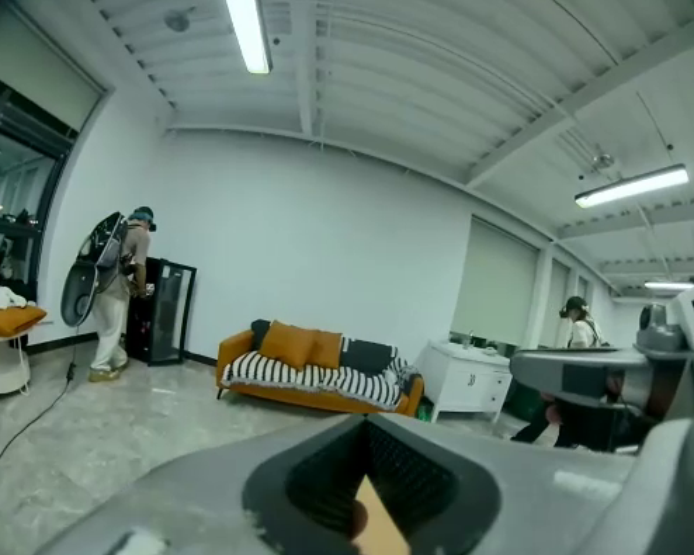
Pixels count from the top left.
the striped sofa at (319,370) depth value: 5.4 ft.
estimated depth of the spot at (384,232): 7.1 ft.
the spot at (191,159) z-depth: 6.7 ft.
